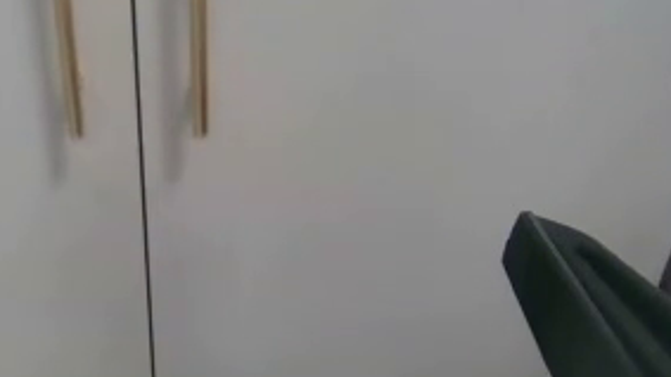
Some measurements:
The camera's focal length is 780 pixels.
- depth at pixel (240, 29): 50.1 centimeters
- estimated depth of pixel (669, 209): 63.7 centimeters
- pixel (93, 302) depth value: 58.1 centimeters
- pixel (461, 181) camera range: 59.0 centimeters
- pixel (574, 138) observed depth: 59.1 centimeters
- pixel (432, 124) camera range: 56.2 centimeters
- range to pixel (34, 110): 49.8 centimeters
- 3D distance between pixel (574, 138) and pixel (669, 209): 10.6 centimeters
